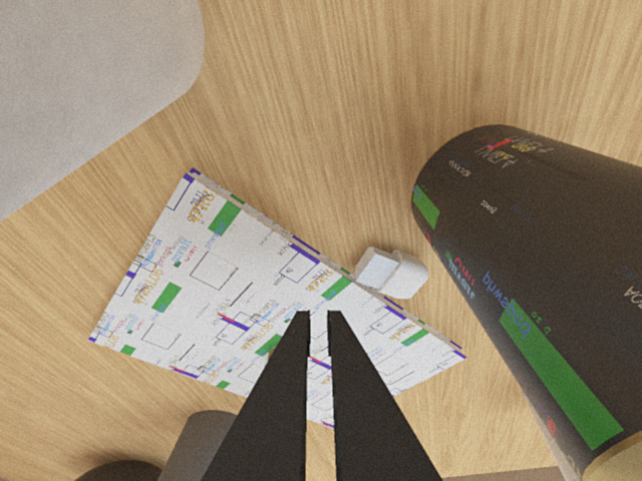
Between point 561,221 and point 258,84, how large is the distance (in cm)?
11.8

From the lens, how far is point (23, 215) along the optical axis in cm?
14.9

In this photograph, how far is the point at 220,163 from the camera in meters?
0.135

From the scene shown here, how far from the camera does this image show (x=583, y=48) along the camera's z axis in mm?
111

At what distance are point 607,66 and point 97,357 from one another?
1.213 ft

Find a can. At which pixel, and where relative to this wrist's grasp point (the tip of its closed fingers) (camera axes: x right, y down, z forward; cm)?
(549, 279), offset (5.4, -2.8, -6.6)

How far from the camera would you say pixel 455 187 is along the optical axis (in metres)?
0.104

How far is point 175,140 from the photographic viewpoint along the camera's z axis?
5.04 inches

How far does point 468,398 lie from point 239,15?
353 millimetres

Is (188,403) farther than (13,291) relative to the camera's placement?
Yes

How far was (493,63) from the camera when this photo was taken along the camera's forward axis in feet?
0.372

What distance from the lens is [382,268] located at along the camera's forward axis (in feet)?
0.514

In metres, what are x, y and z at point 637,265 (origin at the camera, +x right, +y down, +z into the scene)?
(0.060, 0.005, 0.051)

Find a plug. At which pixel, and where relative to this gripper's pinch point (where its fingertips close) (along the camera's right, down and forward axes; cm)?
[391,273], offset (4.3, -1.8, 3.1)

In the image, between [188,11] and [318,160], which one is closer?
[188,11]

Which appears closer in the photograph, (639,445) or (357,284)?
(639,445)

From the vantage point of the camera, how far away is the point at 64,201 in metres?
0.144

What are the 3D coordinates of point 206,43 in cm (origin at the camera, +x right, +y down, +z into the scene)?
(-4.6, -8.0, 10.8)

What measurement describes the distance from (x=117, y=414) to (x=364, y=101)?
1.215 feet

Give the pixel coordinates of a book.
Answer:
[245, 299]
